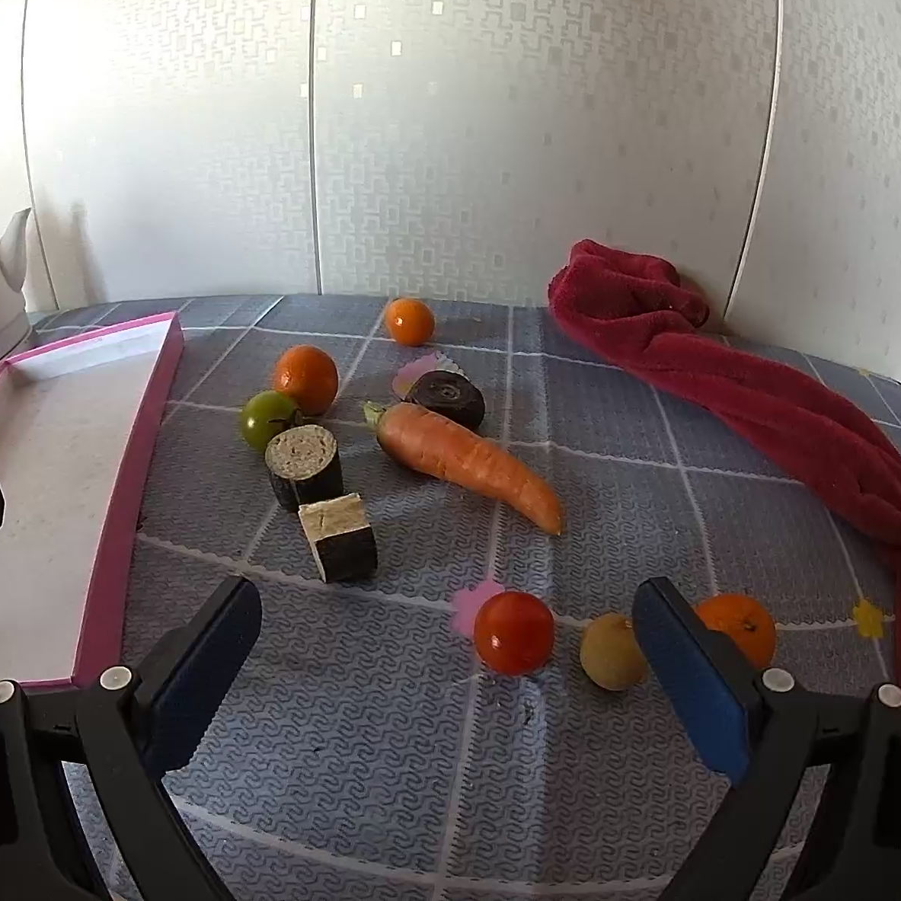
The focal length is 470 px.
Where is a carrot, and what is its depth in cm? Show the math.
Location: (419, 438)
Endpoints: (364, 412), (561, 505)
Apparent size = √((561 - 364)² + (505 - 412)²) = 218 px
Actual size ≈ 10.8 cm
Depth = focal length × actual size / apparent size = 470 × 10.8 / 218 = 23.3 cm
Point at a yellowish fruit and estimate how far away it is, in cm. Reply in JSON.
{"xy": [609, 655], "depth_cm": 14.1}
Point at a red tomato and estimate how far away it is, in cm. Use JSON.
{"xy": [512, 631], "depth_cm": 14.7}
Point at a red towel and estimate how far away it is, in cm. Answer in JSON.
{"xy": [627, 308], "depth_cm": 29.1}
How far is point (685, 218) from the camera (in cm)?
33.7
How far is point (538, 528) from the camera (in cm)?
21.1
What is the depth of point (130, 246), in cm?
38.9
